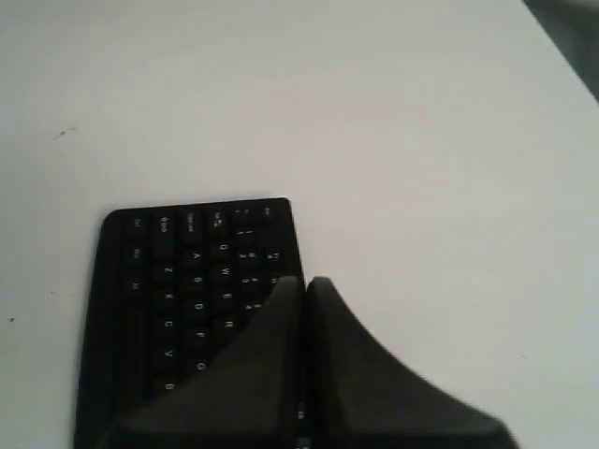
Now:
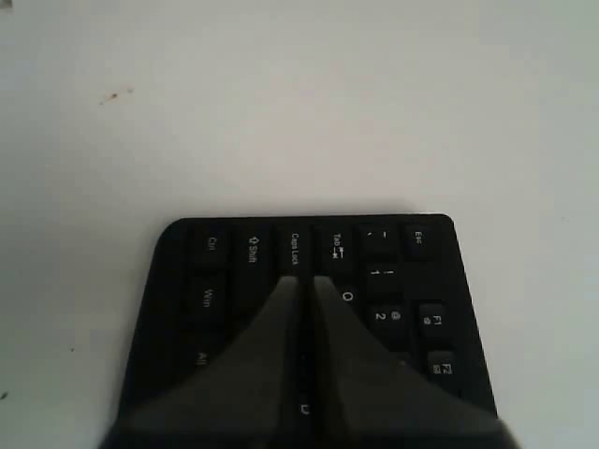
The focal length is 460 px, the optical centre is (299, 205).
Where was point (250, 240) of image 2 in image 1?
[162, 219]
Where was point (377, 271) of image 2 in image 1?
[241, 232]
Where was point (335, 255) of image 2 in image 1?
[216, 225]
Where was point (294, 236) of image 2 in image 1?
[190, 215]
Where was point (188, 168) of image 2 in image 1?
[119, 179]
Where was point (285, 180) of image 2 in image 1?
[187, 182]
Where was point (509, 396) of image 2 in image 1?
hidden
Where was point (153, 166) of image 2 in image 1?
[94, 179]
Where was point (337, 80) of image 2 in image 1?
[222, 115]
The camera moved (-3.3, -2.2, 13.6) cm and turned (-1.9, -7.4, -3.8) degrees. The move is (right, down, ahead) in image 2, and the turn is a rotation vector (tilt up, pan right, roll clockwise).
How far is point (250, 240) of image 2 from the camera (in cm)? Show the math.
In image 1: (162, 219)
Lens distortion: small
Without the rotation = (162, 219) rotated by (1.9, 7.4, 3.8) degrees = (224, 197)
Disparity in y = 197 − 240 = -43 px
Pixels from centre = 197 − 205 = -8 px
Depth = (focal length × move down − pixels from centre × move ahead) ÷ disparity = (460 × (-2.2) − (-8) × 13.6) ÷ (-43) = (-1012 − (-108.8)) ÷ (-43) = -903.2 ÷ (-43) = 21.0 cm
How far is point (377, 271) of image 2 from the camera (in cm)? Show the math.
In image 1: (241, 232)
Lens distortion: small
Without the rotation = (241, 232) rotated by (1.9, 7.4, 3.8) degrees = (300, 215)
Disparity in x = 300 − 377 = -77 px
Pixels from centre = 300 − 299 = 1 px
Depth = (focal length × move right − pixels from centre × move ahead) ÷ disparity = (460 × (-3.3) − 1 × 13.6) ÷ (-77) = (-1518 − 13.6) ÷ (-77) = -1531.6 ÷ (-77) = 19.9 cm
